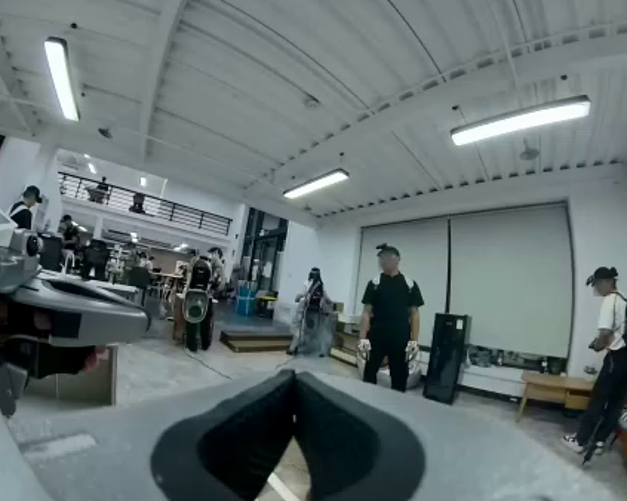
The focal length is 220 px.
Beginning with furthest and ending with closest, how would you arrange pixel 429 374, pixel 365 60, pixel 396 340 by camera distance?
pixel 429 374 → pixel 396 340 → pixel 365 60

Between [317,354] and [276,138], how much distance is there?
3850 millimetres

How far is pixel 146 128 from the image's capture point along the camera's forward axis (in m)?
2.198

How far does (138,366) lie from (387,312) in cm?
291.2

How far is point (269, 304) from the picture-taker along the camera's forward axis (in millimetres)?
6333

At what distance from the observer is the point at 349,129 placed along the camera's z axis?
7.980ft

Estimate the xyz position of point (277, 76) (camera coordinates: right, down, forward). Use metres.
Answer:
(-0.300, -1.650, 1.798)

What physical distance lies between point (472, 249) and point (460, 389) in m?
2.126

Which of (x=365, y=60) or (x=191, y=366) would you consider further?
(x=191, y=366)

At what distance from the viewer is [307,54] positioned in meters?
1.548

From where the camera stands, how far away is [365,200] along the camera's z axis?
14.785 feet

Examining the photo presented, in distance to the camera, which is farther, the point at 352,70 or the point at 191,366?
the point at 191,366

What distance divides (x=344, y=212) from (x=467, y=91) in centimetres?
379.0

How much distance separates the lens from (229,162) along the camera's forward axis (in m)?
3.427

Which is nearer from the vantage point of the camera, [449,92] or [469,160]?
[449,92]

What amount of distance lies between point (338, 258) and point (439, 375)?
125.24 inches

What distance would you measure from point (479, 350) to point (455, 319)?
0.952m

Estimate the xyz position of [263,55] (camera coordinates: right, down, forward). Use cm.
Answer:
(-39.4, -170.2, 156.4)

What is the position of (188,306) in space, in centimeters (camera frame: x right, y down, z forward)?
(-191.3, 85.5, 305.4)

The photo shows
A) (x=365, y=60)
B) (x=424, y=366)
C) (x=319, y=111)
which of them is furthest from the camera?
(x=424, y=366)

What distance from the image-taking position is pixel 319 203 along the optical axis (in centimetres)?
488.6

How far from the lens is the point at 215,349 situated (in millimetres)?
3410

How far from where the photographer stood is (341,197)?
446.7cm
